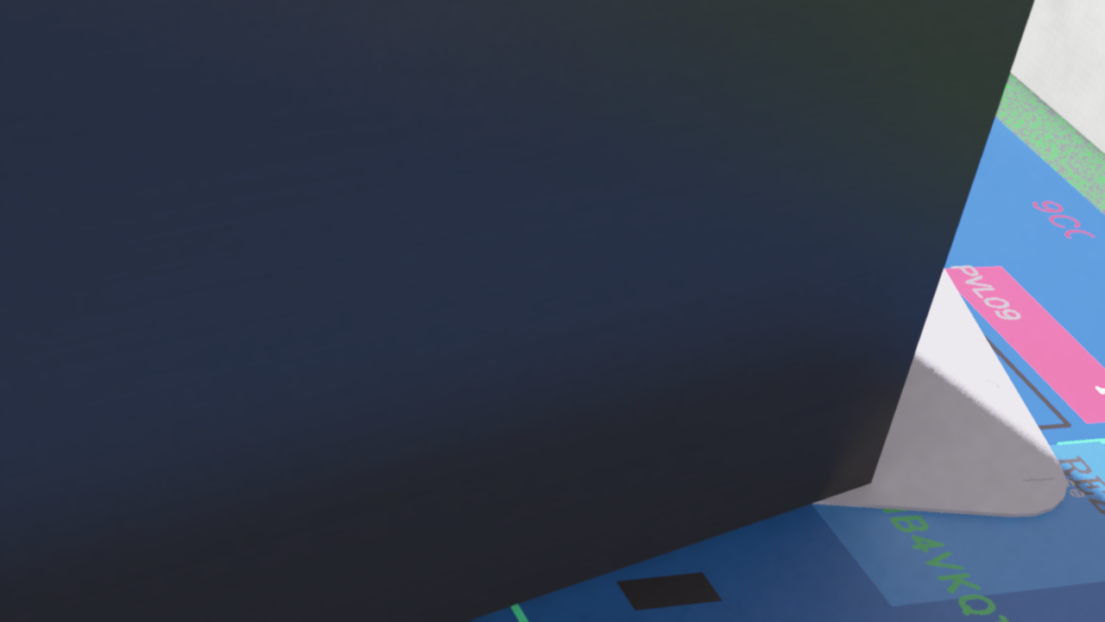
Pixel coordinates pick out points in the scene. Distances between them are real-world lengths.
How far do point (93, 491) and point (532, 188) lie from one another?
75mm

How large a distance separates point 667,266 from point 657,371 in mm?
21

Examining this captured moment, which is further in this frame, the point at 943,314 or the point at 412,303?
the point at 943,314

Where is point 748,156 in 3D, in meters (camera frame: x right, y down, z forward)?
(0.030, -0.024, 0.359)

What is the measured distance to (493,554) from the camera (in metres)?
0.371

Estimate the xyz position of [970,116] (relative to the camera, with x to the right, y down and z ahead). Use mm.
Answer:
(71, -33, 392)

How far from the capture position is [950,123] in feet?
1.278

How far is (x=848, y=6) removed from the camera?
0.355 m

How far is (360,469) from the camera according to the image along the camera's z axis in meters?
0.339

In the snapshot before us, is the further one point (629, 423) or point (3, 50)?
point (629, 423)

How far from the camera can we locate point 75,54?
0.267 m

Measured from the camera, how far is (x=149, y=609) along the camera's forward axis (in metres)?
0.326

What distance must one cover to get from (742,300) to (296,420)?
88mm

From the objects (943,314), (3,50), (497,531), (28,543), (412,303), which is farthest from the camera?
(943,314)

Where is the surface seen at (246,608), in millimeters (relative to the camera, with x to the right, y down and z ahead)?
(-45, 44, 339)

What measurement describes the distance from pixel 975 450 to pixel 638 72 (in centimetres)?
15.4

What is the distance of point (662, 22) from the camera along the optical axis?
0.329 meters

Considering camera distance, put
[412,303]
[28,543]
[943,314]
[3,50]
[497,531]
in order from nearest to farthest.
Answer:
[3,50] → [28,543] → [412,303] → [497,531] → [943,314]

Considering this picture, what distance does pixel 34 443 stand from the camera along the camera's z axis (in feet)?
0.969

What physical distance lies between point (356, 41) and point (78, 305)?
0.158ft

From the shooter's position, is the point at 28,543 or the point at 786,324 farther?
the point at 786,324

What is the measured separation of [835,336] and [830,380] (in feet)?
0.034

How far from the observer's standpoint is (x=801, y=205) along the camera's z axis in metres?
0.375
